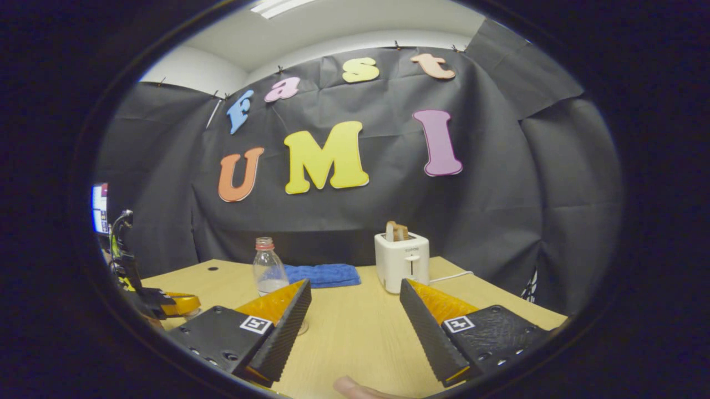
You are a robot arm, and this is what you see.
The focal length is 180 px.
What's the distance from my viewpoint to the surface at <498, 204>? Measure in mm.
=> 497
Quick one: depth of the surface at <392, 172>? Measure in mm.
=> 625
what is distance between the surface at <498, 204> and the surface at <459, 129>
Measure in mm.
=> 350
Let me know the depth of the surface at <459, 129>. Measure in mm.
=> 538
